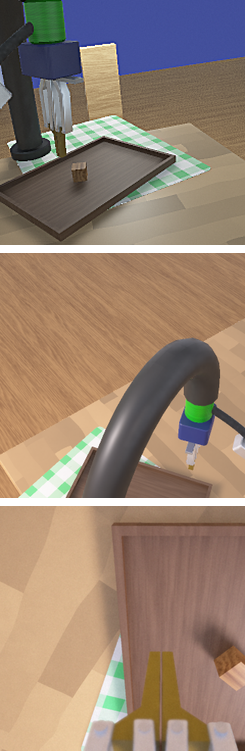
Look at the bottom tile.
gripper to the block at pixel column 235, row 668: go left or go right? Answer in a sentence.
Relative to the end effector, the block at pixel column 235, row 668 falls on the right.
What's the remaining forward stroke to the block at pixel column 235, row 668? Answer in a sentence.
The axial distance from the jaws to the block at pixel column 235, row 668 is 76 mm.
